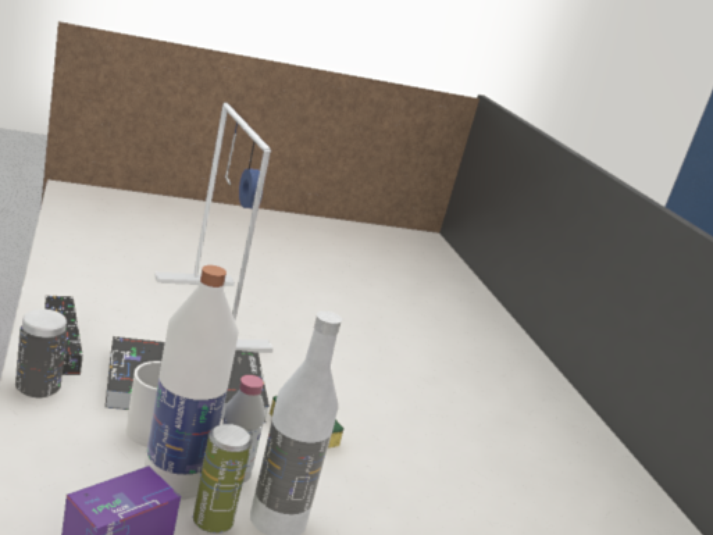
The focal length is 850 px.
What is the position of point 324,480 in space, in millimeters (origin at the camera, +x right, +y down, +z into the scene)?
(-46, 303, 1203)

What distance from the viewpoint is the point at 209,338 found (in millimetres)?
1002

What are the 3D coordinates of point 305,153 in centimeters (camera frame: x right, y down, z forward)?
(-13.3, -29.1, 217.7)

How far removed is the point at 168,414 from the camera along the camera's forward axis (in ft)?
3.41

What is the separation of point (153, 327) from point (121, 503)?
575 mm

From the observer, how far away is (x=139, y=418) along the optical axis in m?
1.16

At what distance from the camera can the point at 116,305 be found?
1532 millimetres

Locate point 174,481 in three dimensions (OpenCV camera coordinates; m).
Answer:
(-0.234, 0.275, 1.072)

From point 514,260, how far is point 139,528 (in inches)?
47.73

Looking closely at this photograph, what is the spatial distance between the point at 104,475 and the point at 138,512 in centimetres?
17.1

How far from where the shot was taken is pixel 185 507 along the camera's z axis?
1.07 meters

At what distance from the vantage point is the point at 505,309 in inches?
77.52

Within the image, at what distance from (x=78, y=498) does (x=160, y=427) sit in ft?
0.48

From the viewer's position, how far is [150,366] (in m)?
1.20

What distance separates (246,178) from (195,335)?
0.50 metres

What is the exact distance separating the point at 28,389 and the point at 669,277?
1042 millimetres

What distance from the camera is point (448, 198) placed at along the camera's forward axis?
233.1 centimetres

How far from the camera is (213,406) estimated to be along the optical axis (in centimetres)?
104.6
